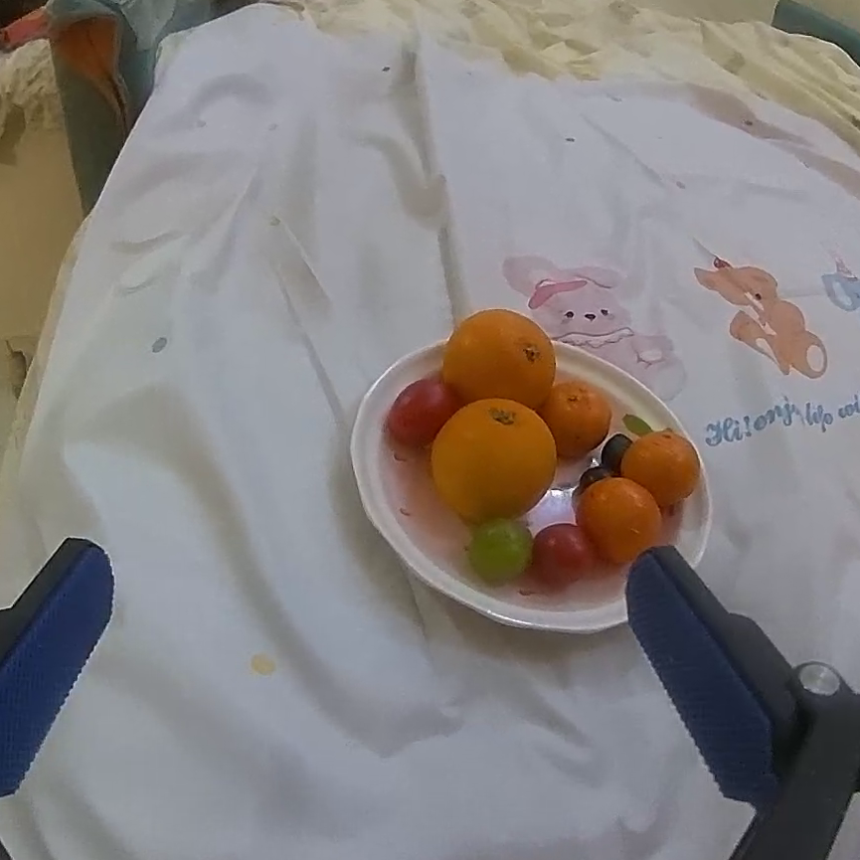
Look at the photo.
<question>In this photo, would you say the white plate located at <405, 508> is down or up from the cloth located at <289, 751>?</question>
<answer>up</answer>
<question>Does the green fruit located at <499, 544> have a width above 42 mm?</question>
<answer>No</answer>
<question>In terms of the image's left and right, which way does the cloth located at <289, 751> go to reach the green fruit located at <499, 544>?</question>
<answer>right</answer>
